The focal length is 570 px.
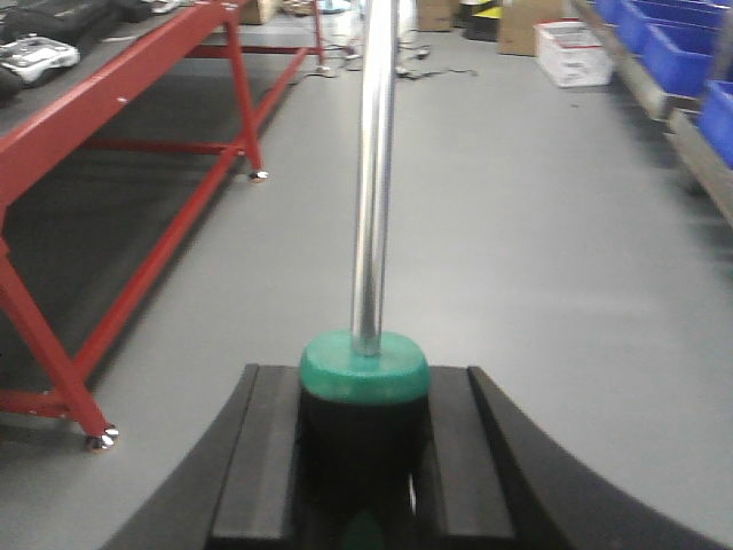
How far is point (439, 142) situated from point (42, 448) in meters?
1.995

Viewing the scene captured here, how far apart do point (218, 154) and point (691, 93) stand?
1874mm

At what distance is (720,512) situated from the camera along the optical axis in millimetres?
1254

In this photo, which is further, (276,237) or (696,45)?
(696,45)

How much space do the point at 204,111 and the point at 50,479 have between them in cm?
214.2

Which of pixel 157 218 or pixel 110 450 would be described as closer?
pixel 110 450

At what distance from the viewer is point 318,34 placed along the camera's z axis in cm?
337.8

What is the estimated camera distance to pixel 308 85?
3325 millimetres

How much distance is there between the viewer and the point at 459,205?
2.260m

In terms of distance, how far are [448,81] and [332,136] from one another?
36.42 inches

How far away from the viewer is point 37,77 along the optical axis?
1257mm

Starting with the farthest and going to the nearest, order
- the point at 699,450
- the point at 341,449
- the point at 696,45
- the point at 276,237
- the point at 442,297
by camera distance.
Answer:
the point at 696,45, the point at 276,237, the point at 442,297, the point at 699,450, the point at 341,449

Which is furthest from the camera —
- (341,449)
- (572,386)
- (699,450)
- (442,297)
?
(442,297)

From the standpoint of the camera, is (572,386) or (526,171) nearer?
(572,386)

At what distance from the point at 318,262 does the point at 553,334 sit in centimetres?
81.0

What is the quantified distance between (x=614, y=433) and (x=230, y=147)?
5.768ft

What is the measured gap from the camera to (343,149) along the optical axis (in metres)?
2.663

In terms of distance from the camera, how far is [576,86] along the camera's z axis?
3.176 metres

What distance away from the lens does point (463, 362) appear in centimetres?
161.8

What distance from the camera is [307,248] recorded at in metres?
2.063

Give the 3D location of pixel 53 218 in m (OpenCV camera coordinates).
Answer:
(-1.210, -0.146, 2.215)

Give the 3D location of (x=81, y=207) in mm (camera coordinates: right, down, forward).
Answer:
(-1128, -191, 2272)

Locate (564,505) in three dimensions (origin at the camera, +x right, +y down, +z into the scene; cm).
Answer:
(2.4, 3.1, 7.0)
